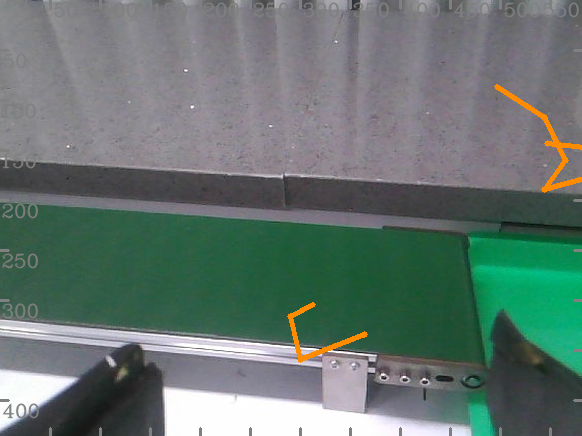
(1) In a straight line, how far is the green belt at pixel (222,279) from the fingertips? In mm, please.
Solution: The green belt at pixel (222,279) sits 327mm from the gripper's fingertips.
